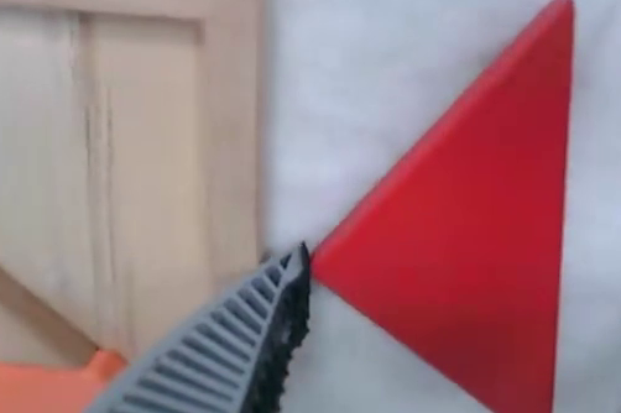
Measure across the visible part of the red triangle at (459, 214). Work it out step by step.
Physical size ≈ 4.0 cm
Endpoints: (354, 209), (562, 220)
Size in pixels = √((562 − 354)² + (220 − 209)²) = 208 px
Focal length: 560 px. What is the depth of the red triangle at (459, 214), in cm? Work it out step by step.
Depth = focal length × physical size / size in pixels = 560 × 4.0 / 208 = 10.8 cm
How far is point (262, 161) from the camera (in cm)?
11.0
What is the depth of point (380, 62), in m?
0.103
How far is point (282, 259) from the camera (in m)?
0.112
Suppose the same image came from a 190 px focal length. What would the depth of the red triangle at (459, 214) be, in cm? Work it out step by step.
Depth = focal length × physical size / size in pixels = 190 × 4.0 / 208 = 3.7 cm
